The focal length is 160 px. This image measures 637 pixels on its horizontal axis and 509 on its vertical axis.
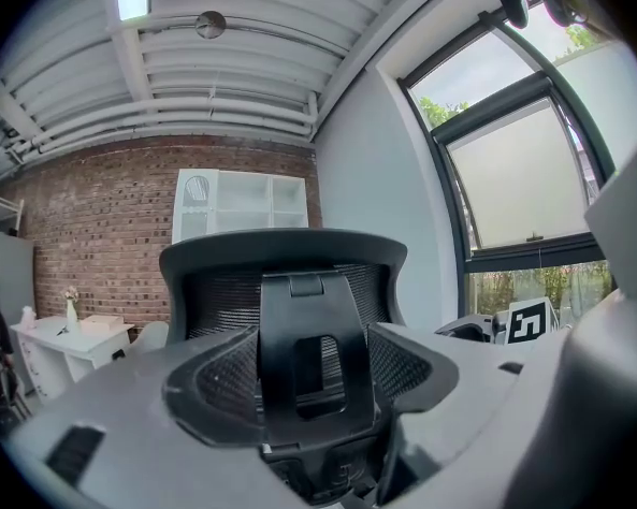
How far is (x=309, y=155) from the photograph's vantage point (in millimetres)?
1757

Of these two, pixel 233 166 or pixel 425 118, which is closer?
pixel 425 118

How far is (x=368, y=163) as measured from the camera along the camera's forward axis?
1.06m

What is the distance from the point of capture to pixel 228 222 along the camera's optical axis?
3.902 feet

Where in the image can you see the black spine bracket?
[303,350]

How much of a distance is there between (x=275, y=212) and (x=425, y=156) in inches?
43.68

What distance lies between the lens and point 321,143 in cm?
162.3

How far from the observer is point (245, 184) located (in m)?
1.24

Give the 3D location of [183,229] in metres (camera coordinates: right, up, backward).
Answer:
(-0.911, 0.162, -0.893)

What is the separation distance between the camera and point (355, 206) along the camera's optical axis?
124.9 cm

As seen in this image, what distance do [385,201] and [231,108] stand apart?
157.0 cm

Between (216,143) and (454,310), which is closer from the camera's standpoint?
(454,310)

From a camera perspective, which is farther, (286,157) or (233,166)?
(286,157)

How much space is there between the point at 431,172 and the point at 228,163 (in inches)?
66.97

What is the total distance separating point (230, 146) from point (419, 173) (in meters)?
1.72

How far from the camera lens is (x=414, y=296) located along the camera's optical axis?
2.749ft

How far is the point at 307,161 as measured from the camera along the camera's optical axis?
173.6cm

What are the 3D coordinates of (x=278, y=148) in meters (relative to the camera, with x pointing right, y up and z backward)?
(-0.445, 1.189, -1.587)
